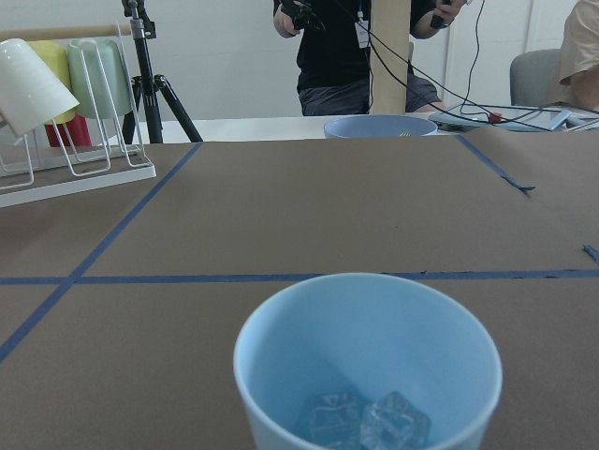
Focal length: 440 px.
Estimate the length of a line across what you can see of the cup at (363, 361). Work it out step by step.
True size: about 8.1 cm
Endpoints: (233, 361), (500, 361)
Size in pixels = 500 - 233 = 267 px
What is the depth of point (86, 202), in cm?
47.7
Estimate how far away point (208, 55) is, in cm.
234.7
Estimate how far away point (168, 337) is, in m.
0.271
